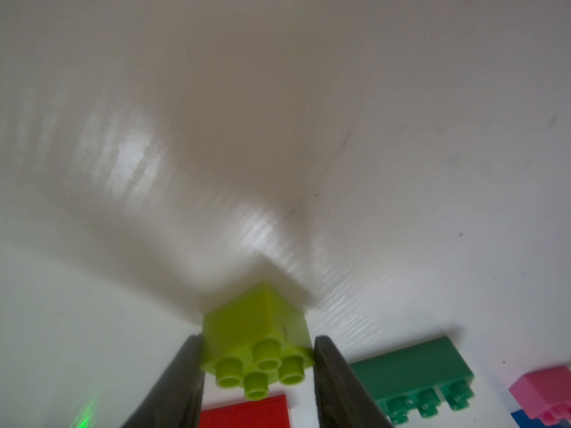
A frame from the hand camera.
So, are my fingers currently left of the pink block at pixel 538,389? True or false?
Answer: True.
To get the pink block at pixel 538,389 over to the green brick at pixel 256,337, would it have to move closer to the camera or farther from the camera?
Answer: Closer.
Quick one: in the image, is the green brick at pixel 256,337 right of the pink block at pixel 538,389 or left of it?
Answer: Left.
